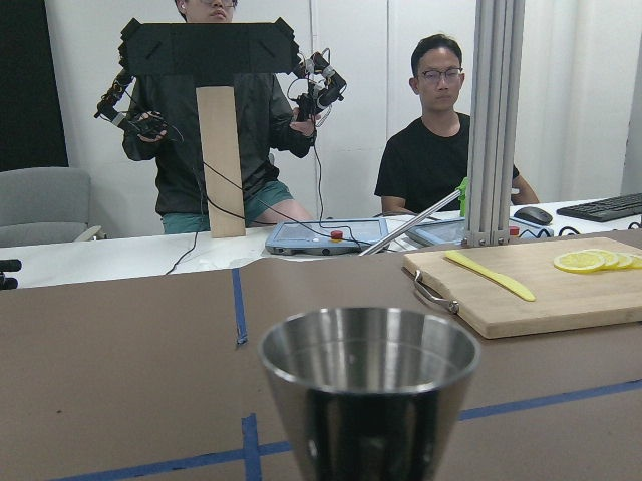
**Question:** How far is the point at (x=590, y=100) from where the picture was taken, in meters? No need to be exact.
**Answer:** 2.41

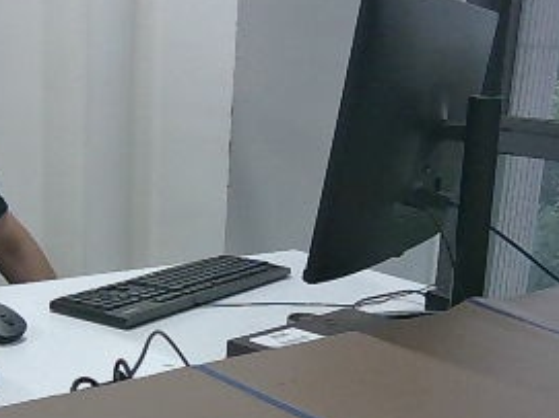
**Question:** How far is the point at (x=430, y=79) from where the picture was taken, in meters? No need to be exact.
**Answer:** 1.17

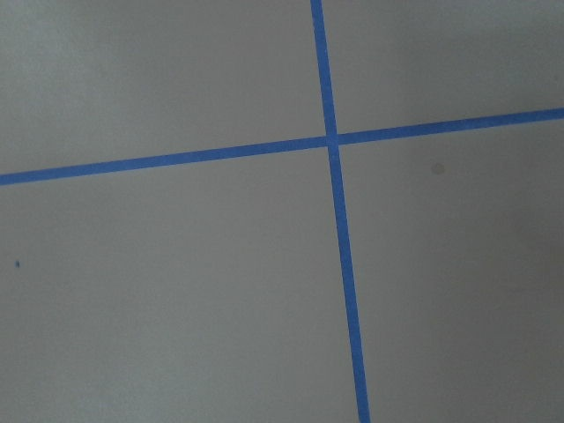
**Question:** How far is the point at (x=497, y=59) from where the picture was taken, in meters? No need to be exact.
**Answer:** 0.37

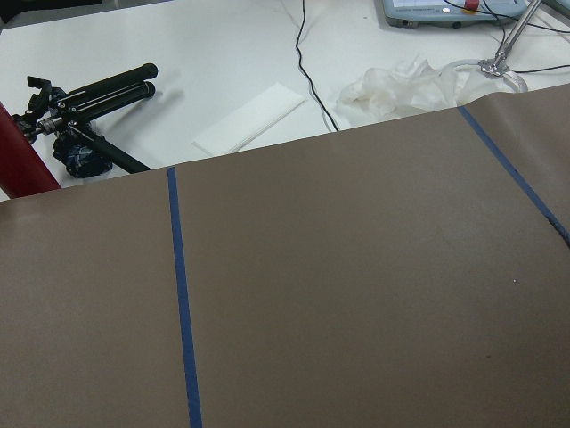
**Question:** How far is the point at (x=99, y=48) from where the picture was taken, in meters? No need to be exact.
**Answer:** 0.92

